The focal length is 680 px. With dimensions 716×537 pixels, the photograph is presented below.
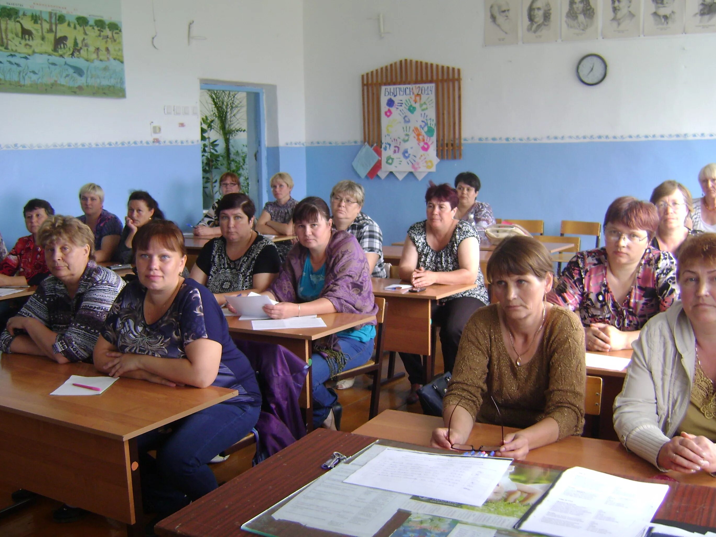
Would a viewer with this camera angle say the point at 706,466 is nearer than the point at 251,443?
Yes

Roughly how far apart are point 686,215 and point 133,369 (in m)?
3.56

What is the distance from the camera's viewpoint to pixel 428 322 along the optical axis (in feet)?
12.2

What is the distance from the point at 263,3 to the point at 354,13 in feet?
3.46

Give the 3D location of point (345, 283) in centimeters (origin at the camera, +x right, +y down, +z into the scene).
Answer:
(-6, 8, 331)

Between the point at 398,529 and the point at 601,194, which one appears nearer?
the point at 398,529

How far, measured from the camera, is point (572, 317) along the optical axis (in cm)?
196

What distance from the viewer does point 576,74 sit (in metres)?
6.68

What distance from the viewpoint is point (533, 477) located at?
1354 millimetres

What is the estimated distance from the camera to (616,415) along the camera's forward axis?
5.83 ft

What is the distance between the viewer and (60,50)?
18.5 ft

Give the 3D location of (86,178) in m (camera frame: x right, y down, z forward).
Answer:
(-2.40, -0.80, 5.97)

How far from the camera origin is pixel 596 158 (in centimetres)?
670

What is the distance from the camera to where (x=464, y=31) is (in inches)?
283

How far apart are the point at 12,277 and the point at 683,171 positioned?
5746mm

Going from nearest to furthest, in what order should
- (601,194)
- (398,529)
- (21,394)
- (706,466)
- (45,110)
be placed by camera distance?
(398,529) → (706,466) → (21,394) → (45,110) → (601,194)

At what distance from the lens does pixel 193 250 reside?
19.0ft

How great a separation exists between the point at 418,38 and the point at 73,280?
18.5 feet

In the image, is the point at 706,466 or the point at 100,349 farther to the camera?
the point at 100,349

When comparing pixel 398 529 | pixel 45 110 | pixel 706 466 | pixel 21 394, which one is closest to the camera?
pixel 398 529

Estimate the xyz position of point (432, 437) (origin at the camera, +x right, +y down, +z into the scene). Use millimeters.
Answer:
(188, 427, 1703)

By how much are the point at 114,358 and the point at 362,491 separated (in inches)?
54.9

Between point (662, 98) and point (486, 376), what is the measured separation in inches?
211
